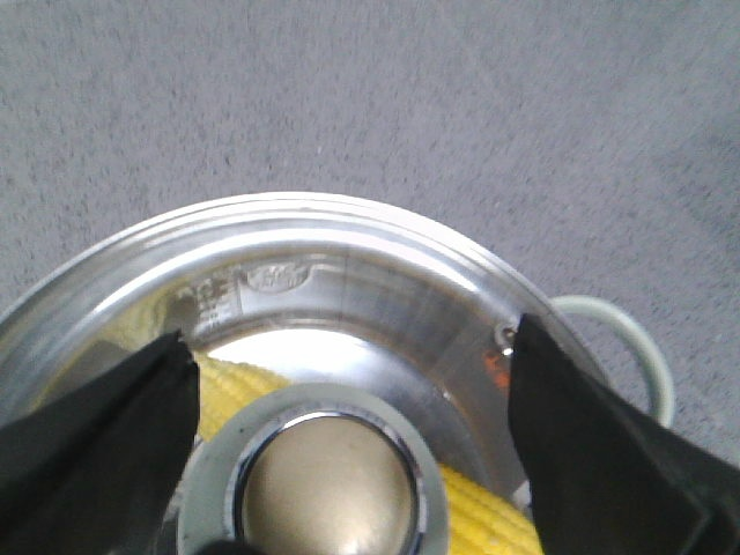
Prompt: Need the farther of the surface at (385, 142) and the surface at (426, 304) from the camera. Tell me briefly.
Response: Farther: the surface at (385, 142)

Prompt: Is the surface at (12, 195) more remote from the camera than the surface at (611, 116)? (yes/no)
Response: No.

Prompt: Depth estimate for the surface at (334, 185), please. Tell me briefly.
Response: Depth: 40.4 cm.

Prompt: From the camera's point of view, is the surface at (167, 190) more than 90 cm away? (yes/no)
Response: No.

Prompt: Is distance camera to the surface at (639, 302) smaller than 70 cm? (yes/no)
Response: Yes.

